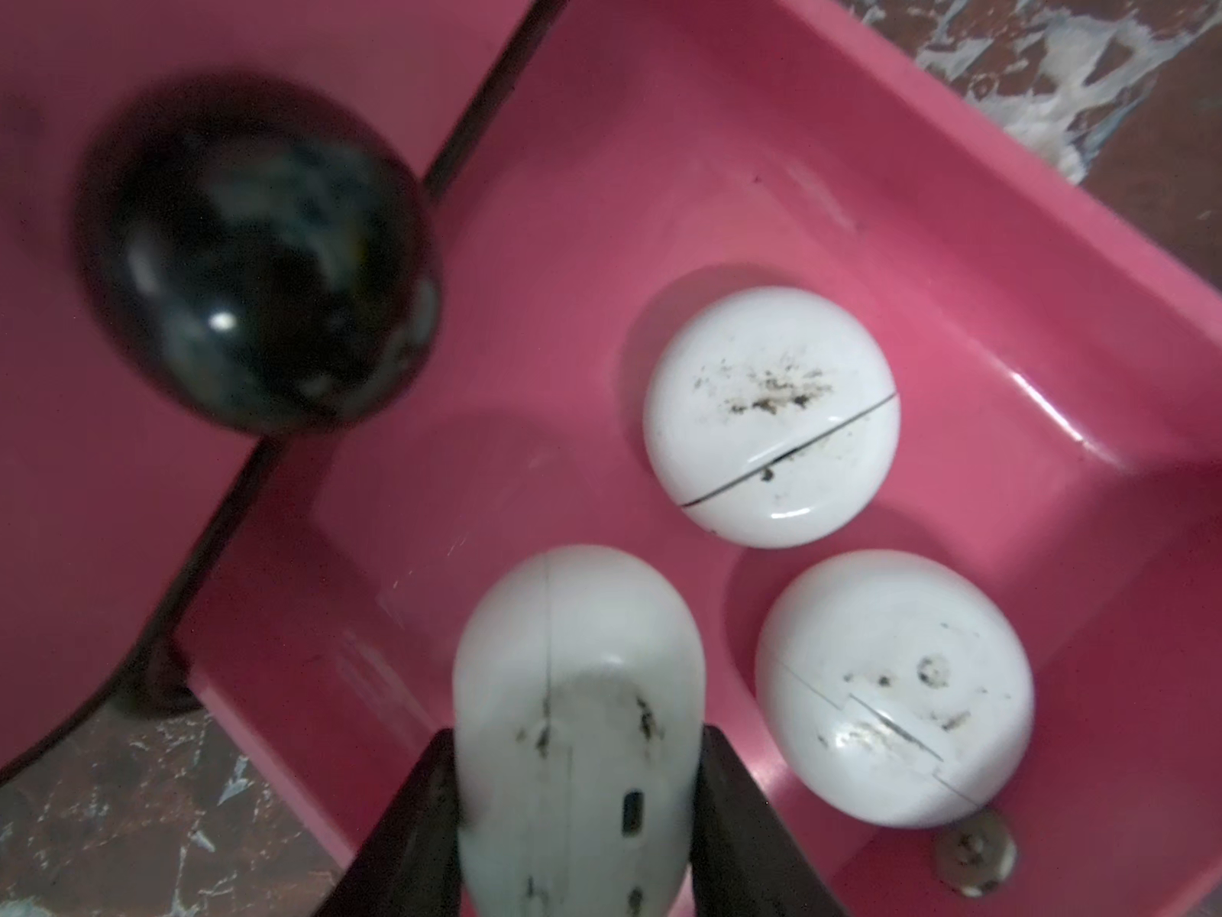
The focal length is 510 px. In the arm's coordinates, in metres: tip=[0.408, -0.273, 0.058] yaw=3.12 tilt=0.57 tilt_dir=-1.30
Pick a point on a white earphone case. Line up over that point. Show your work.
White earphone case: at (580, 676)
Where the gripper would land: (575, 747)
Gap right in the image ≈ 0.006 m
Gap up in the image ≈ 0.020 m
Image right, in the arm's axes = (cos(yaw), sin(yaw)) = (cos(3.12), sin(3.12)) = (-1.000, 0.022)
Image up, in the arm's axes = (-sin(yaw), cos(yaw)) = (-0.022, -1.000)
Move = gap right × image right + gap up × image up = 0.006 × (-1.000, 0.022) + 0.020 × (-0.022, -1.000) = (-0.006, -0.020) m
Goal = tip + move = (0.408, -0.273) + (-0.006, -0.020) = (0.402, -0.293) m
Distance to move = √((-0.006)² + (-0.020)²) = 0.021 m
Lined up before moving (within 0.02 m)? 0.021 ≥ 0.02, so no
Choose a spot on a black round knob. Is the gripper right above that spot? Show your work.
Black round knob: at (257, 263)
Where the gripper would land: (575, 747)
Gap right in the image ≈ -0.013 m
Gap up in the image ≈ 0.061 m
Image right, in the arm's axes = (cos(yaw), sin(yaw)) = (cos(3.12), sin(3.12)) = (-1.000, 0.022)
Image up, in the arm's axes = (-sin(yaw), cos(yaw)) = (-0.022, -1.000)
Move = gap right × image right + gap up × image up = -0.013 × (-1.000, 0.022) + 0.061 × (-0.022, -1.000) = (0.012, -0.061) m
Goal = tip + move = (0.408, -0.273) + (0.012, -0.061) = (0.420, -0.334) m
Distance to move = √(0.012² + (-0.061)²) = 0.062 m
Lined up (within 0.02 m)? 0.062 ≥ 0.02, so no
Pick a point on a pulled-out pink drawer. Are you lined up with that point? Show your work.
Pulled-out pink drawer: at (557, 238)
Where the gripper would land: (575, 747)
Gap right in the image ≈ -0.008 m
Gap up in the image ≈ 0.103 m
Image right, in the arm's axes = (cos(yaw), sin(yaw)) = (cos(3.12), sin(3.12)) = (-1.000, 0.022)
Image up, in the arm's axes = (-sin(yaw), cos(yaw)) = (-0.022, -1.000)
Move = gap right × image right + gap up × image up = -0.008 × (-1.000, 0.022) + 0.103 × (-0.022, -1.000) = (0.006, -0.103) m
Goal = tip + move = (0.408, -0.273) + (0.006, -0.103) = (0.414, -0.376) m
Distance to move = √(0.006² + (-0.103)²) = 0.103 m
Lined up (within 0.02 m)? 0.103 ≥ 0.02, so no
